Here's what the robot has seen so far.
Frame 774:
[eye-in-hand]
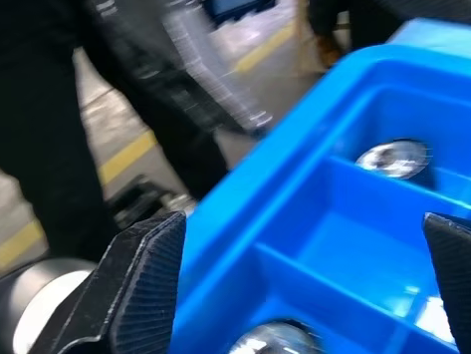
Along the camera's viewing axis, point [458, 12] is 3.9 inches out.
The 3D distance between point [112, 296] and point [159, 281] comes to 0.6 inches.
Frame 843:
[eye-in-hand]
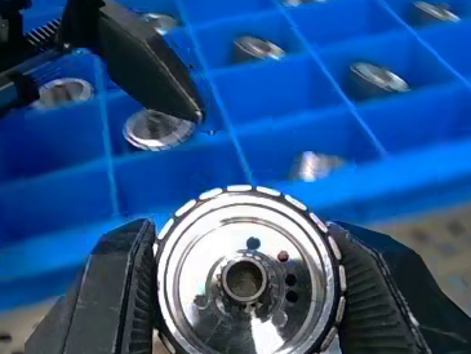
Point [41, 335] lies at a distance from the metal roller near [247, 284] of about 1.4 inches.
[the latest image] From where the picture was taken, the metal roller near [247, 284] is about 3.5 inches away.
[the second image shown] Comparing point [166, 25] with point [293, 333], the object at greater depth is point [166, 25].
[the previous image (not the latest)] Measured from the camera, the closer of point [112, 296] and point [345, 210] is point [112, 296].
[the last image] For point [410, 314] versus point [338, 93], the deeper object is point [338, 93].
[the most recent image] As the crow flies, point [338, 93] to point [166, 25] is 5.0 inches.
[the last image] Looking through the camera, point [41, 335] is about 2.5 inches away.
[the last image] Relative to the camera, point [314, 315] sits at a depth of 3.3 inches.
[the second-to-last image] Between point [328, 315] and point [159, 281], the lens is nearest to point [159, 281].
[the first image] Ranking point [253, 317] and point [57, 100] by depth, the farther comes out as point [57, 100].
